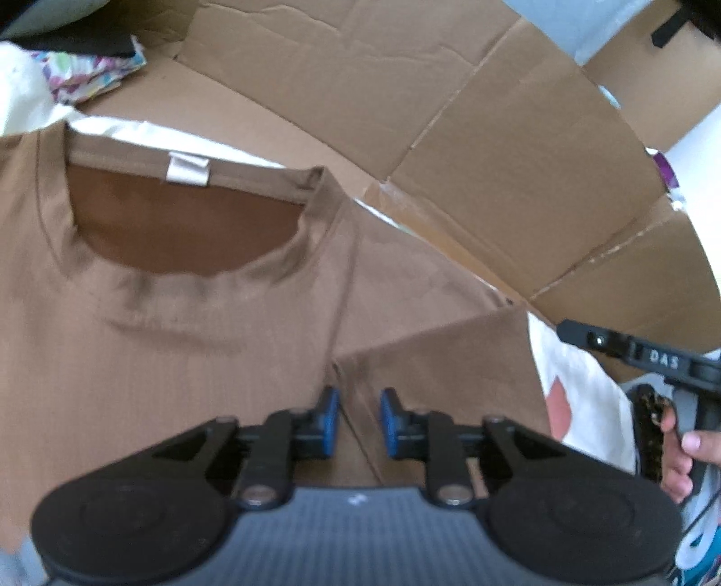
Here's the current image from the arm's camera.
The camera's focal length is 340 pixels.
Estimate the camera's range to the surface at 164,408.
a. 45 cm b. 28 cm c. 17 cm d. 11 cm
d
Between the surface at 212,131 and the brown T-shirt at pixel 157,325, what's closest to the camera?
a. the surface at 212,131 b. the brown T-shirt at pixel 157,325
b
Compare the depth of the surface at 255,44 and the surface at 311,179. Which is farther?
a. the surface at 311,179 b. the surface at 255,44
b
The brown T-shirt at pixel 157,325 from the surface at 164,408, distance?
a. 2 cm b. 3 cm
b
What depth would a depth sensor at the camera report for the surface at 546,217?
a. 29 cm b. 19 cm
a
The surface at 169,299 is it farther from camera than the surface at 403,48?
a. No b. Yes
a
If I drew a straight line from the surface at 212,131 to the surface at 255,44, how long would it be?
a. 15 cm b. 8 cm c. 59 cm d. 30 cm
a
